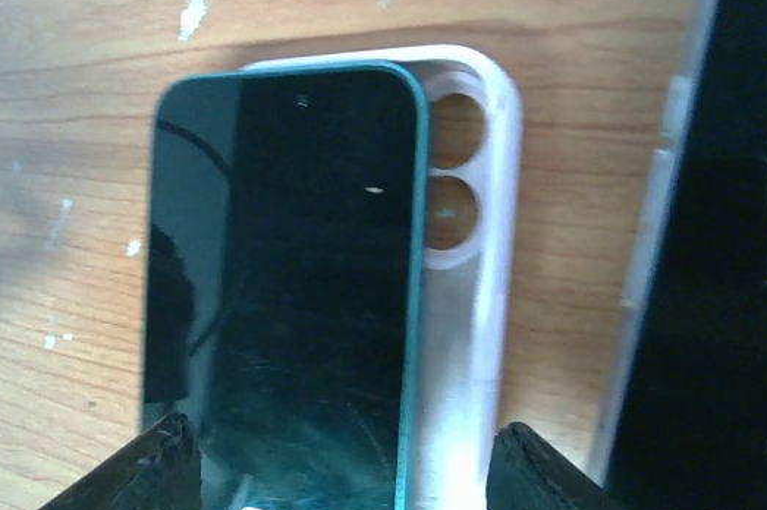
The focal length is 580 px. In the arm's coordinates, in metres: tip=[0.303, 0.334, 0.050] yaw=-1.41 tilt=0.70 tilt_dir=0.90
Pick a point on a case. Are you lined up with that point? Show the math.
Case: pixel (465, 286)
Going straight down, the gripper lands at: (416, 402)
Error right in the picture ~ 0.008 m
Error up in the picture ~ 0.024 m
Picture right, in the arm's axes = (cos(yaw), sin(yaw)) = (cos(-1.41), sin(-1.41)) = (0.160, -0.987)
Picture up, in the arm's axes = (-sin(yaw), cos(yaw)) = (0.987, 0.160)
Move = error right * picture right + error up * picture up = 0.008 * (0.160, -0.987) + 0.024 * (0.987, 0.160) = (0.025, -0.004) m
Target = tip + move = (0.303, 0.334) + (0.025, -0.004) = (0.328, 0.330) m
Distance to move = sqrt(0.025**2 + (-0.004)**2) = 0.025 m
Lined up (within 0.02 m)? 0.025 >= 0.02, so no
